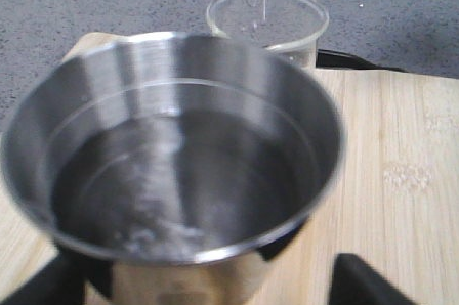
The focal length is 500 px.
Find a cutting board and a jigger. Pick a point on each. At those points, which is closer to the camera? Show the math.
Cutting board: at (431, 199), depth ≈ 21.2 cm
Jigger: at (172, 157), depth ≈ 10.6 cm
Depths: 10.6 < 21.2
Answer: jigger
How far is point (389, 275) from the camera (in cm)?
18.4
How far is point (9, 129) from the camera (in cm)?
8.7
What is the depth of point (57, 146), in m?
0.096
